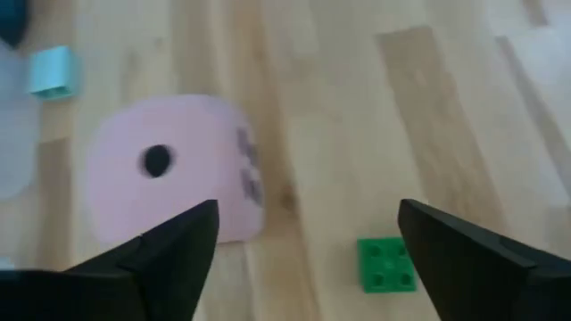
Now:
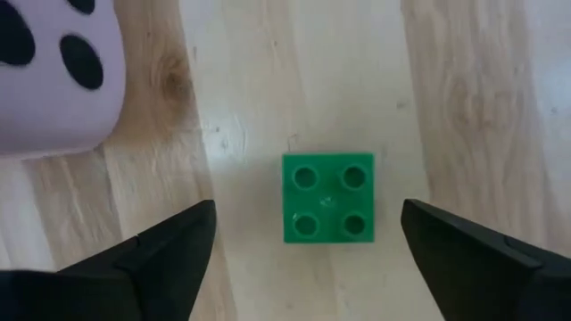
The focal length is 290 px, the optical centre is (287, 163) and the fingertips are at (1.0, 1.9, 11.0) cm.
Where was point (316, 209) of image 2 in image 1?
[383, 269]
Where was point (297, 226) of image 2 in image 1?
[372, 280]
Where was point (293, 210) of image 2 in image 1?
[369, 271]
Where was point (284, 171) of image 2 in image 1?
[360, 248]
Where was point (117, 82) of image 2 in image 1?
[264, 202]
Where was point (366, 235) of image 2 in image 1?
[411, 286]
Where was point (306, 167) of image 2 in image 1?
[374, 245]
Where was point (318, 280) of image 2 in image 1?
out of view
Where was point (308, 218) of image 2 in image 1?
[378, 275]
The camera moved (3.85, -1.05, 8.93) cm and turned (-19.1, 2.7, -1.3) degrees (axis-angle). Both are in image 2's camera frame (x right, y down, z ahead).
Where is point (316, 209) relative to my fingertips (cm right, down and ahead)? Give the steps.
Match in image 1: (383, 269)
Lens distortion: small
With the camera's turn undone = (383, 269) rotated by (19.1, -2.7, 1.3) degrees = (361, 169)
Shift in x = 361 - 316 = 45 px
Pixels from centre = 361 - 287 = 74 px
Depth = (focal length · move right - pixels from centre · move ahead) / shift = (290 · 3.85 - 74 · 8.93) / 45 = (1116.5 - 660.82) / 45 = 455.68 / 45 = 10.1 cm
Right of the camera = (x - centre x) · depth / focal length = (316 - 287) · 10.1 / 290 = 1.0 cm
Down from the camera = (y - centre y) · depth / focal length = (209 - 163) · 10.1 / 290 = 1.6 cm
From the fingertips = (right, down, depth) - fingertips = (1.0, 1.6, 10.1) - (1.0, 1.9, 11.0) = (0.0, -0.3, -0.9) cm
Between the fingers? yes
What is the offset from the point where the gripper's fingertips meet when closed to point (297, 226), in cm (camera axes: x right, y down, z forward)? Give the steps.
Match in image 1: (372, 280)
Lens distortion: small
With the camera's turn undone = (372, 280) rotated by (19.1, -2.7, 1.3) degrees = (350, 178)
Shift in x = 350 - 297 = 53 px
Pixels from centre = 350 - 287 = 63 px
Depth = (focal length · move right - pixels from centre · move ahead) / shift = (290 · 3.85 - 63 · 8.93) / 53 = (1116.5 - 562.59) / 53 = 553.91 / 53 = 10.5 cm
Right of the camera = (x - centre x) · depth / focal length = (297 - 287) · 10.5 / 290 = 0.4 cm
Down from the camera = (y - centre y) · depth / focal length = (226 - 163) · 10.5 / 290 = 2.3 cm
From the fingertips = (right, down, depth) - fingertips = (0.4, 2.3, 10.5) - (1.0, 1.9, 11.0) = (-0.6, 0.4, -0.5) cm
Between the fingers? yes
